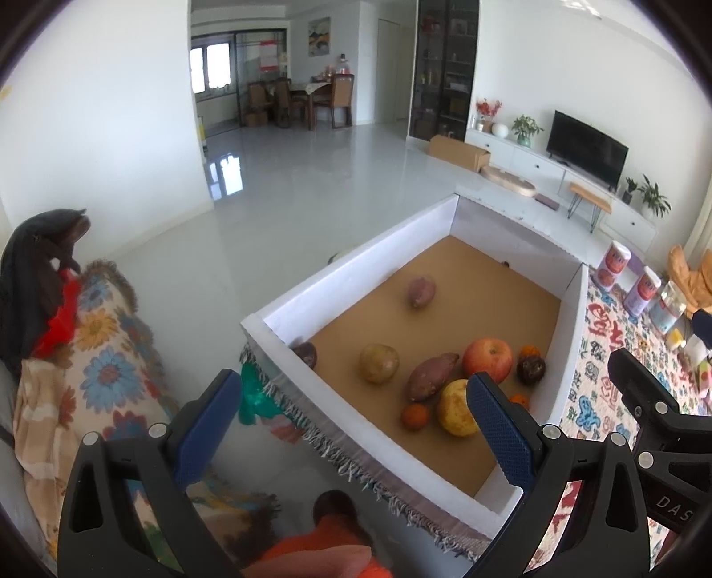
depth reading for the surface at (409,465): 0.17 meters
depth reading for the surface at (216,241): 1.48 meters
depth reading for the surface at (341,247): 1.45 meters
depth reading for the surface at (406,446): 0.27 meters
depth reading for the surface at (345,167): 2.32 meters
